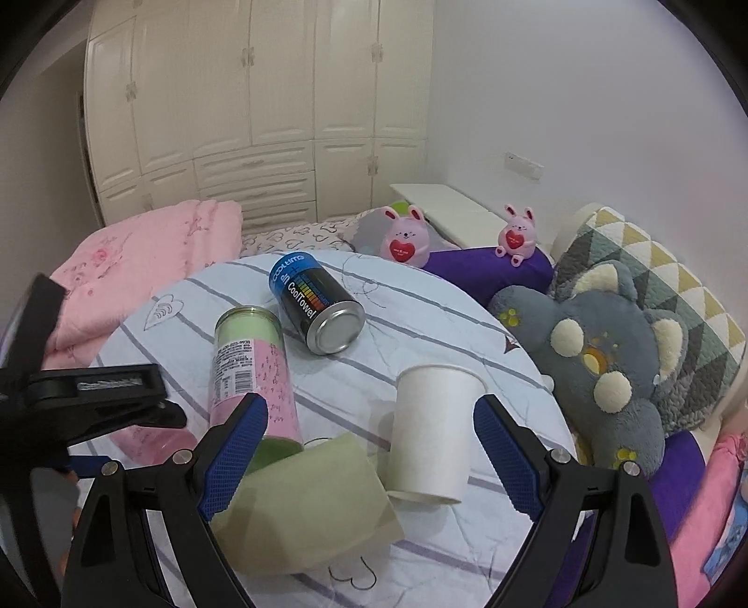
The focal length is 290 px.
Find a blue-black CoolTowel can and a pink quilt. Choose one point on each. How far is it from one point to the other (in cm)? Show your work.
Blue-black CoolTowel can: pixel (316, 304), depth ≈ 25.3 cm
Pink quilt: pixel (140, 262), depth ≈ 73.7 cm
Gap across the image ≈ 74.7 cm
Depth gap = 73.7 - 25.3 = 48.4 cm
Distance = sqrt(gap across the image^2 + depth gap^2) = sqrt(74.7^2 + 48.4^2) = 89.0 cm
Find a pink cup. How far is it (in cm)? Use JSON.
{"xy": [150, 442], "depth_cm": 14.6}
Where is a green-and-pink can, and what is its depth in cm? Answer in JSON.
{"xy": [253, 370], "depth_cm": 19.0}
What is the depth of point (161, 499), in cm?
4.9
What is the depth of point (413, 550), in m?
0.15
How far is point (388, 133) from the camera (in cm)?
162.6
